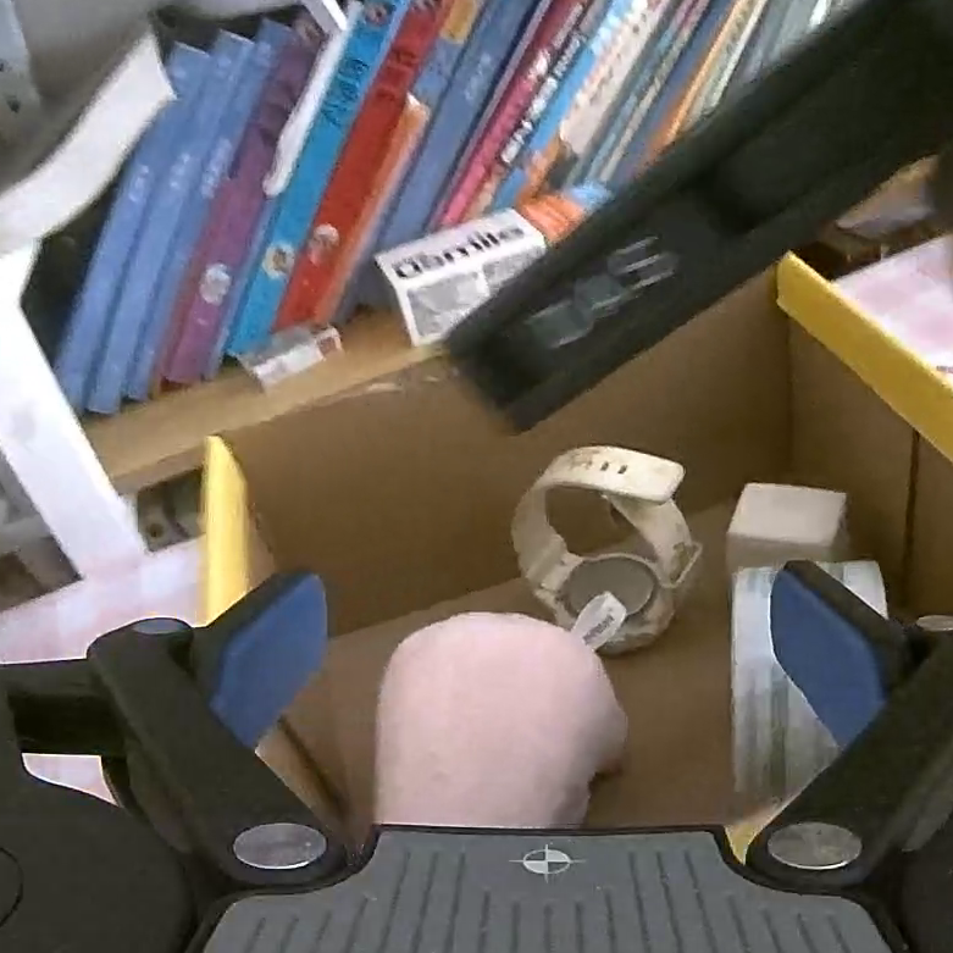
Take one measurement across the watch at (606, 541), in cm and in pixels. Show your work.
Physical span ≈ 6.7 cm
Endpoints: (521, 500), (687, 580)
Apparent span = √((687 − 521)² + (580 − 500)²) = 184 px
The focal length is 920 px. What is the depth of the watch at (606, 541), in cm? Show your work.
Depth = focal length × physical span ÷ apparent span = 920 × 6.7 ÷ 184 = 33.5 cm
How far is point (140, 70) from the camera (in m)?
0.399
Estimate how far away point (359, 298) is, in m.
0.534
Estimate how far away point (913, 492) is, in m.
0.292
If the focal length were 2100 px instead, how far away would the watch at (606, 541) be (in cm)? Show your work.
Depth = focal length × physical span ÷ apparent span = 2100 × 6.7 ÷ 184 = 76.5 cm
